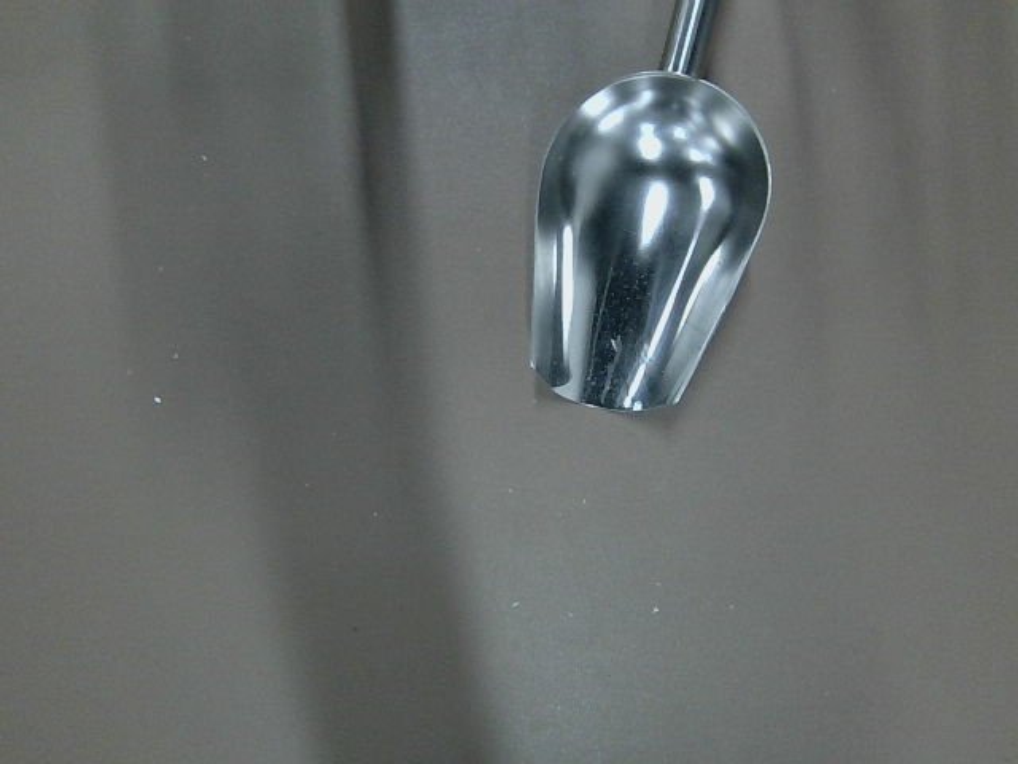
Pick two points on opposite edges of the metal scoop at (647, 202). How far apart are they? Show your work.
Physical size ~ 9.5 cm
Endpoints: (540, 186), (763, 220)
Size in pixels = sqrt((763 - 540)**2 + (220 - 186)**2) = 226 px
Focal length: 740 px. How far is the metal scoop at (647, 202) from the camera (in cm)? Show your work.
Depth = focal length * physical size / size in pixels = 740 * 9.5 / 226 = 31.1 cm
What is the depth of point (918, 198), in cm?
33.9
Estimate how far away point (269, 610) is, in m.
0.357
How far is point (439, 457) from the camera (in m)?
0.351
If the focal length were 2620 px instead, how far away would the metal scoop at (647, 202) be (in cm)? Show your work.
Depth = focal length * physical size / size in pixels = 2620 * 9.5 / 226 = 110.1 cm
